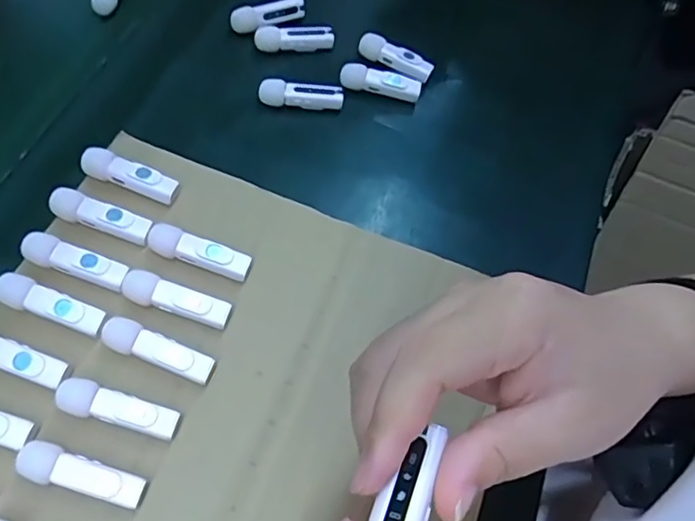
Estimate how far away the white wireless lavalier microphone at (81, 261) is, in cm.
34.6
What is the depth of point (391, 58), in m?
0.473
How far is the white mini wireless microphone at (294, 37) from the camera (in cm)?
48.7
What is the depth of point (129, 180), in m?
0.369
